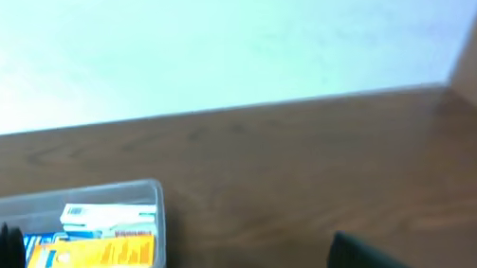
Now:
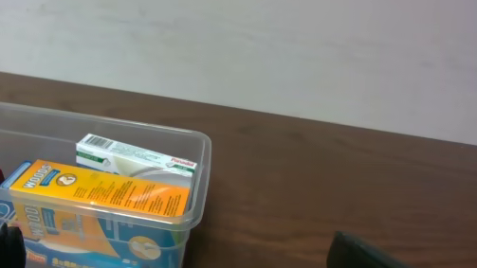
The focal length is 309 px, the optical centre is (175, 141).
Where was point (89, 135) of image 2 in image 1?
[67, 206]
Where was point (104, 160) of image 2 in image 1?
[86, 225]
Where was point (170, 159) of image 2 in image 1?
[134, 209]
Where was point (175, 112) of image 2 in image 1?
[131, 136]
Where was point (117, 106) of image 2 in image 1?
[79, 146]
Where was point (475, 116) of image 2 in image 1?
[370, 72]
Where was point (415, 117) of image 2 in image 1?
[327, 84]
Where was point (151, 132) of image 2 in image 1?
[114, 189]
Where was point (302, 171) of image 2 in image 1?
[244, 165]
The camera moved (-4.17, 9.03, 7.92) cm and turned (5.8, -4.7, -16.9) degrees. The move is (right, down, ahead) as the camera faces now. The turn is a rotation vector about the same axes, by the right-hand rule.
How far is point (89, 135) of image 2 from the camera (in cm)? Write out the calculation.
Match in image 1: (67, 206)
Lens distortion: small
With the camera's turn undone = (67, 206) rotated by (-5.8, 4.7, 16.9) degrees = (74, 206)
Disparity in y = 206 - 135 = 71 px
Pixels from centre = 206 - 141 = 65 px
Depth = (focal length * move down - pixels from centre * move ahead) / disparity = (309 * 9.03 - 65 * 7.92) / 71 = (2790.27 - 514.8) / 71 = 2275.47 / 71 = 32.0 cm
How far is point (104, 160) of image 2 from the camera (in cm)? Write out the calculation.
Match in image 1: (86, 225)
Lens distortion: small
With the camera's turn undone = (86, 225) rotated by (-5.8, 4.7, 16.9) degrees = (85, 230)
Disparity in y = 230 - 160 = 70 px
Pixels from centre = 230 - 141 = 89 px
Depth = (focal length * move down - pixels from centre * move ahead) / disparity = (309 * 9.03 - 89 * 7.92) / 70 = (2790.27 - 704.88) / 70 = 2085.39 / 70 = 29.8 cm
